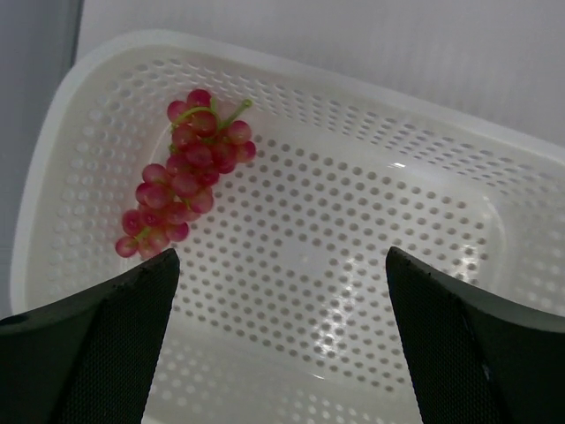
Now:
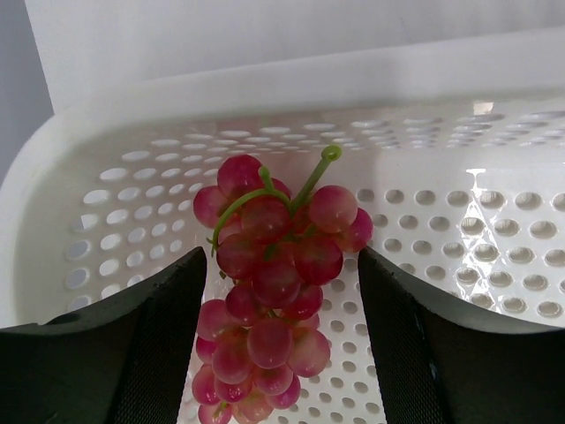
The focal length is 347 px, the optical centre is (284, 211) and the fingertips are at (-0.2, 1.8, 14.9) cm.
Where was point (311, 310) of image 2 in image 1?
[211, 182]
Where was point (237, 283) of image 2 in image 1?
[178, 152]
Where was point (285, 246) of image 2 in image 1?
[209, 142]
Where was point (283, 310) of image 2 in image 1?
[198, 172]
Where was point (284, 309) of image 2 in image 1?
[198, 171]
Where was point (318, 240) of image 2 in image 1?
[226, 145]
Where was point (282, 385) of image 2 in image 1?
[182, 217]
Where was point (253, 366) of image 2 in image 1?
[169, 201]
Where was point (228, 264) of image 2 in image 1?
[177, 139]
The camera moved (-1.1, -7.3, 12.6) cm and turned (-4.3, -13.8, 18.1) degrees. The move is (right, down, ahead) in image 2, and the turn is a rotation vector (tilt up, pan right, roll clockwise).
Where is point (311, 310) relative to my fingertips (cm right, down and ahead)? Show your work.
In image 1: (211, 182)
Lens distortion: small
With the camera's turn undone = (211, 182) rotated by (4.3, 13.8, -18.1) degrees = (285, 168)
Parallax in y = 168 - 310 = -142 px
Pixels from centre = 168 - 211 = -43 px
Depth = (focal length * move down - pixels from centre * move ahead) / parallax = (347 * (-7.3) - (-43) * 12.6) / (-142) = (-2533.1 - (-541.8)) / (-142) = -1991.3 / (-142) = 14.0 cm
Right of the camera = (x - centre x) * depth / focal length = (311 - 284) * 14.0 / 347 = 1.1 cm
Down from the camera = (y - centre y) * depth / focal length = (310 - 211) * 14.0 / 347 = 4.0 cm
From the fingertips = (right, down, depth) - fingertips = (1.1, 4.0, 14.0) - (-0.2, 1.8, 14.9) = (1.3, 2.2, -0.9) cm
Between the fingers? yes
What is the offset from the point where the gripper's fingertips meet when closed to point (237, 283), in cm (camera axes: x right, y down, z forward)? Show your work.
In image 1: (178, 152)
Lens distortion: small
With the camera's turn undone = (178, 152) rotated by (4.3, 13.8, -18.1) degrees = (246, 151)
Parallax in y = 151 - 283 = -132 px
Pixels from centre = 151 - 211 = -60 px
Depth = (focal length * move down - pixels from centre * move ahead) / parallax = (347 * (-7.3) - (-60) * 12.6) / (-132) = (-2533.1 - (-756)) / (-132) = -1777.1 / (-132) = 13.5 cm
Right of the camera = (x - centre x) * depth / focal length = (237 - 284) * 13.5 / 347 = -1.8 cm
Down from the camera = (y - centre y) * depth / focal length = (283 - 211) * 13.5 / 347 = 2.8 cm
From the fingertips = (right, down, depth) - fingertips = (-1.8, 2.8, 13.5) - (-0.2, 1.8, 14.9) = (-1.6, 1.0, -1.4) cm
Between the fingers? yes
